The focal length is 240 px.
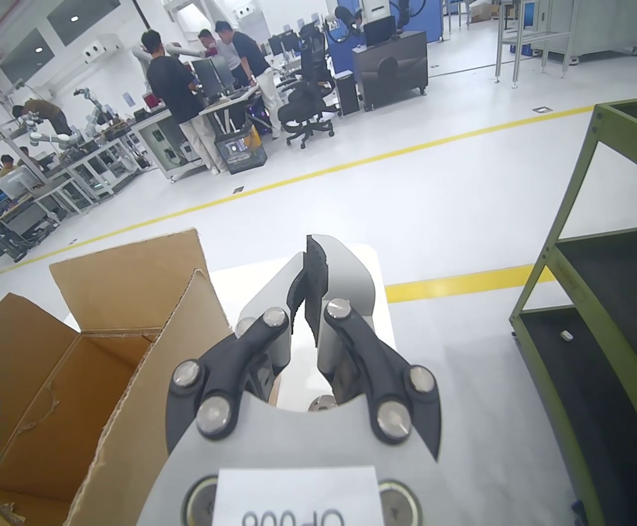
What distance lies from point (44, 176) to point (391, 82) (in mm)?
5512

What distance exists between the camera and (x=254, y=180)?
269.1 centimetres

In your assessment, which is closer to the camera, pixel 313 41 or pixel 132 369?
pixel 132 369

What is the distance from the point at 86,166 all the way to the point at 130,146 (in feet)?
2.847

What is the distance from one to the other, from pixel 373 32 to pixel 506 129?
183.6 centimetres

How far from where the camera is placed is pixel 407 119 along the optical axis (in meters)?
2.524

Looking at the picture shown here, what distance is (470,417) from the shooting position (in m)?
0.710

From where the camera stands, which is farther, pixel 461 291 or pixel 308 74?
pixel 308 74

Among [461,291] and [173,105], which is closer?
[461,291]

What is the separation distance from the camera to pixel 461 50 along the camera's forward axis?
3.756 meters

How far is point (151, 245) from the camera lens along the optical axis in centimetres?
27.5

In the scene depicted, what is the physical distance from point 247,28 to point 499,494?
6043 millimetres

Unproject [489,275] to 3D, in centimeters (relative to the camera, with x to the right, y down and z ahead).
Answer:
(81.0, 10.2, 102.2)

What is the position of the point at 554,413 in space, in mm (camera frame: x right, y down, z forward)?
(663, 432, 561)

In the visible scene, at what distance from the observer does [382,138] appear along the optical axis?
238.8 cm

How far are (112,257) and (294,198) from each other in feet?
6.170

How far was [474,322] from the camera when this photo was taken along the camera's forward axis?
2.980 ft

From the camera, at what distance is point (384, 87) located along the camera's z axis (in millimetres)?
2767

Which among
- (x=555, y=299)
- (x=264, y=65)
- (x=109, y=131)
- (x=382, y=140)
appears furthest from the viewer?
(x=109, y=131)

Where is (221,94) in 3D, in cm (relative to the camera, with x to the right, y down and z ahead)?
(-108.2, -198.0, 292.4)

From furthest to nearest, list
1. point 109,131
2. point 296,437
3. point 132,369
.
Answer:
point 109,131, point 132,369, point 296,437

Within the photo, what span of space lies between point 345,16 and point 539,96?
94.53 inches

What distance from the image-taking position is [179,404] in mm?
63
